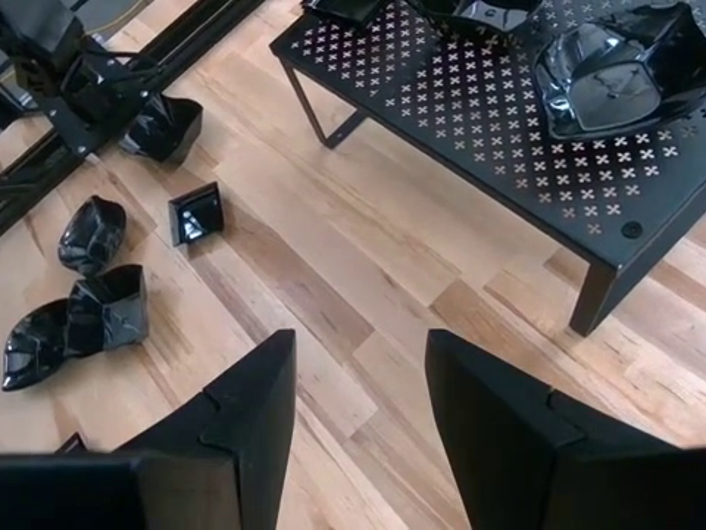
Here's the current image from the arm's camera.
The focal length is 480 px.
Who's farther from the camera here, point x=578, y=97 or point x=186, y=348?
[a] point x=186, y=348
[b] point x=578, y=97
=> a
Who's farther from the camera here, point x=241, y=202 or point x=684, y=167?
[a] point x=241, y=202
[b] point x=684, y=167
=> a
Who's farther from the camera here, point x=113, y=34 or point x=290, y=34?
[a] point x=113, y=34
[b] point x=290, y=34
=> a
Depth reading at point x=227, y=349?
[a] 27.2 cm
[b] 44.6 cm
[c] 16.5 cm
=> b
